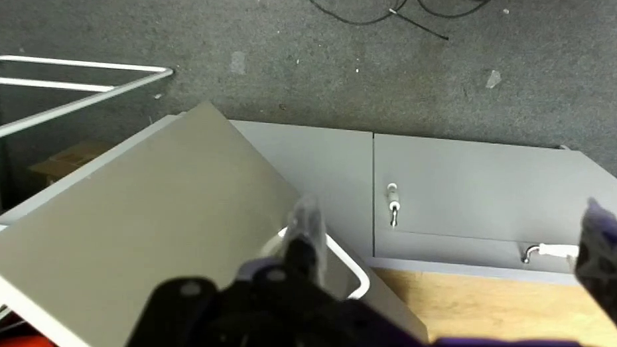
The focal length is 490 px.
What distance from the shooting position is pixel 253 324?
11.4cm

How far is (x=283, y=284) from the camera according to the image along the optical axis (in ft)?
0.37

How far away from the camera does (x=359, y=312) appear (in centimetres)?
9.5

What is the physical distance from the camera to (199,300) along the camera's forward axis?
0.351ft

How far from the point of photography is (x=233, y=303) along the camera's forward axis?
11.5 centimetres

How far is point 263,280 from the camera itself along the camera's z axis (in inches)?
4.52

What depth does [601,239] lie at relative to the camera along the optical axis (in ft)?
0.46

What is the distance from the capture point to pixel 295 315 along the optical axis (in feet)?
0.32

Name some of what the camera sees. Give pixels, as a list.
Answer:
- white rack (73, 86)
- white handle (353, 267)
- wooden counter (517, 305)
